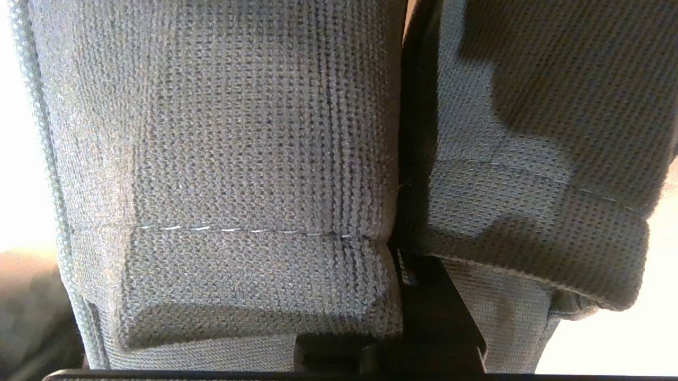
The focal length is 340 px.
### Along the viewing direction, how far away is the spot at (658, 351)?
roughly 30.6 cm

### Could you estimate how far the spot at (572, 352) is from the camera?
roughly 32.6 cm

